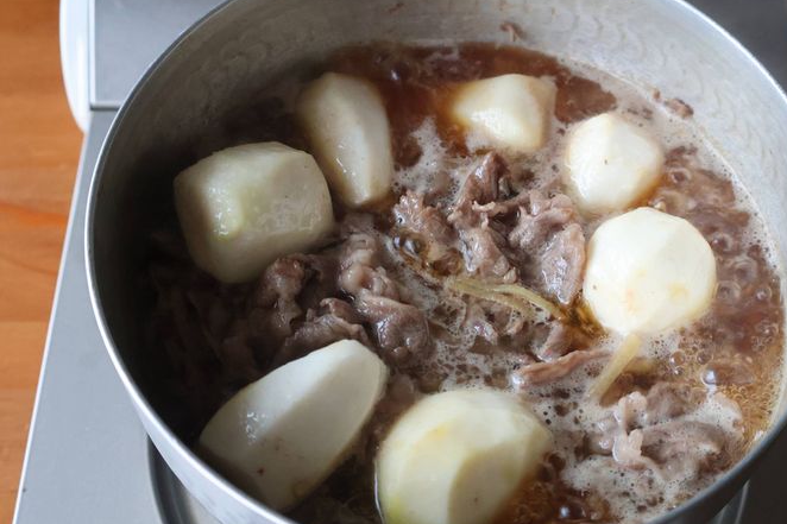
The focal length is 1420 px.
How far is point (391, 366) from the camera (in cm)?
39.8
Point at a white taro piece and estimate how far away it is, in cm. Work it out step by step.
Pixel: (295, 423)
Edges: (226, 475), (378, 359)
Size in the image = sqrt((378 - 226)**2 + (475 - 359)**2) = 191 px
Physical size ~ 5.0 cm
Depth = focal length * physical size / size in the image = 1420 * 5.0 / 191 = 37.2 cm
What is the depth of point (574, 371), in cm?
40.2
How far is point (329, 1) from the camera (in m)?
0.450
